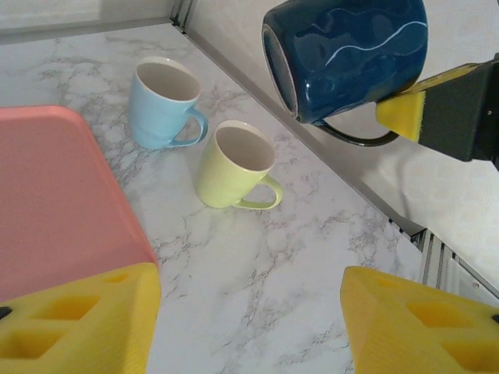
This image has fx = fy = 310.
**Could a small rightward step, from the camera's view, help line the gripper up with the light blue mug seen at (160,101)?**
No

**Which side of the light blue mug seen at (160,101) would you tap to send it away from the middle of the picture, left or right?**
Right

